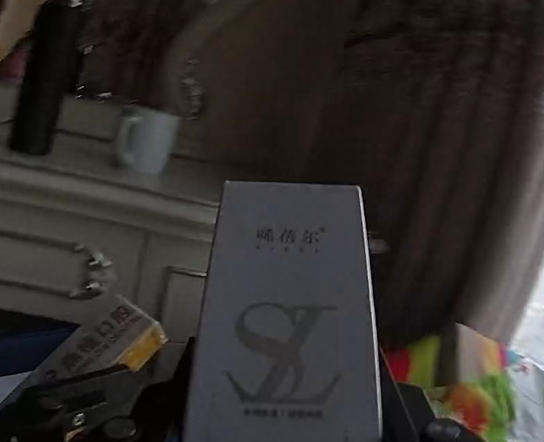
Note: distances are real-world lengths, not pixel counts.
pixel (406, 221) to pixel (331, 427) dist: 23.9 inches
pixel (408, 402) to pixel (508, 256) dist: 21.5 inches
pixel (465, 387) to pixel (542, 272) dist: 13.0 inches
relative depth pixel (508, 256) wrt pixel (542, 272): -5.4 inches
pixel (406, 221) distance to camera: 25.5 inches
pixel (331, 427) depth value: 3.0 inches
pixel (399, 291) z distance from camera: 24.9 inches
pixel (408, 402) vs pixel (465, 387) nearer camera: pixel (408, 402)
